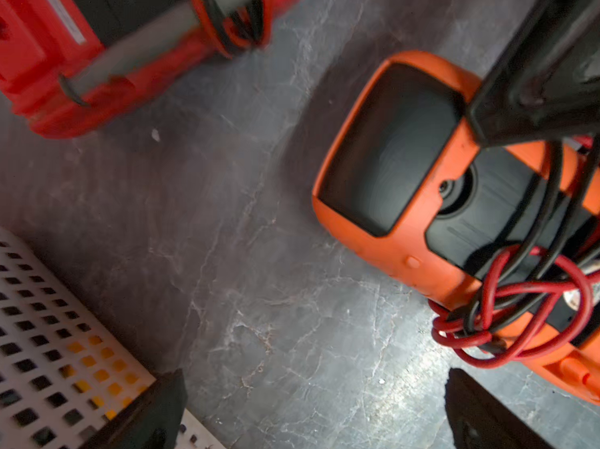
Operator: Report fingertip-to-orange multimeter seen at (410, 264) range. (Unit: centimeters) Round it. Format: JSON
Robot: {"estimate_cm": 5}
